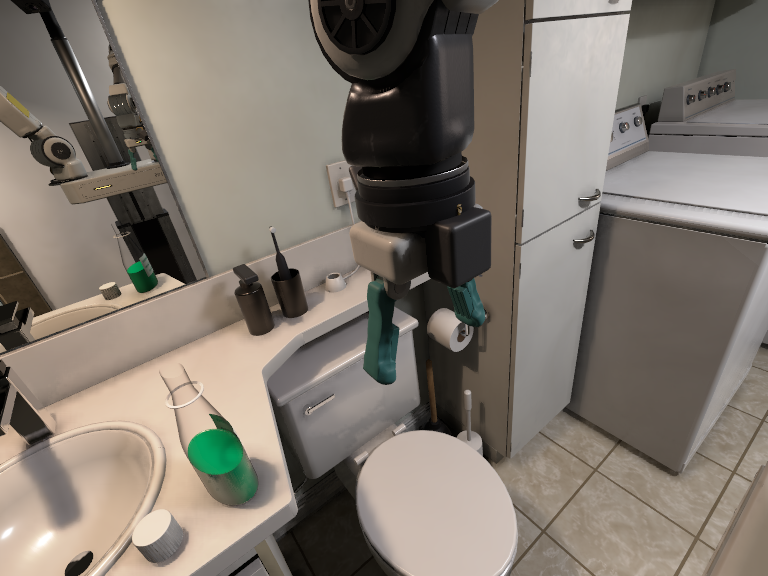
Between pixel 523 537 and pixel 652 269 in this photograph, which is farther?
pixel 523 537

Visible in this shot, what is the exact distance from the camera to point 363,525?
899mm

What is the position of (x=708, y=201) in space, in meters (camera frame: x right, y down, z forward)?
(0.882, -0.235, 1.021)

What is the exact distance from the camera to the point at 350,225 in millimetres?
1077

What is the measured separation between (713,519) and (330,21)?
1691mm

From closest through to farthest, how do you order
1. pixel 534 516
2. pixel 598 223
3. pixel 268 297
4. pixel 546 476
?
1. pixel 268 297
2. pixel 598 223
3. pixel 534 516
4. pixel 546 476

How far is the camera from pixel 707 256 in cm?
97.4

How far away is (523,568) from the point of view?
1.133m

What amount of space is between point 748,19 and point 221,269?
284.6 cm

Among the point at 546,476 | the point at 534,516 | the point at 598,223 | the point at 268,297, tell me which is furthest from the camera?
the point at 546,476

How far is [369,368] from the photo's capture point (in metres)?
0.247

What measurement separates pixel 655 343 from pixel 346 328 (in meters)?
0.961

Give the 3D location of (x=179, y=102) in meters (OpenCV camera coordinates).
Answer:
(-0.408, -0.370, 0.748)

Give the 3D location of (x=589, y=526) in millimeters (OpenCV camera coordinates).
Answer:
(661, 767, 1208)

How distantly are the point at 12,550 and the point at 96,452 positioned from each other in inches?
6.67

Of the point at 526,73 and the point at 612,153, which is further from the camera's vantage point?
the point at 612,153

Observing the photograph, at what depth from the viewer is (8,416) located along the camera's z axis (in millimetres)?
577

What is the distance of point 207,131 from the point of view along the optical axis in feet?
2.605

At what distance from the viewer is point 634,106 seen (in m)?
1.507

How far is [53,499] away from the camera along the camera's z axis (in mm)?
674

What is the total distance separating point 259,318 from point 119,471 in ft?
1.248

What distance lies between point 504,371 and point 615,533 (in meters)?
0.618

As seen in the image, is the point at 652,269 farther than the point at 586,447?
No
